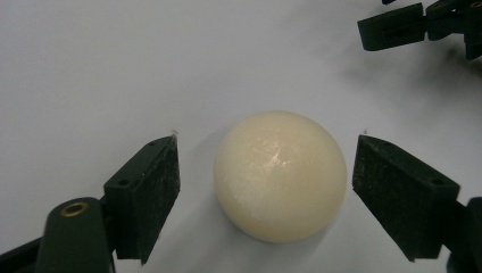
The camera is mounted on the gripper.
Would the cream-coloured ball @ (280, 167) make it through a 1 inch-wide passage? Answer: no
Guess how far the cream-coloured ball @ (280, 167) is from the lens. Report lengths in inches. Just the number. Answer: 4.5
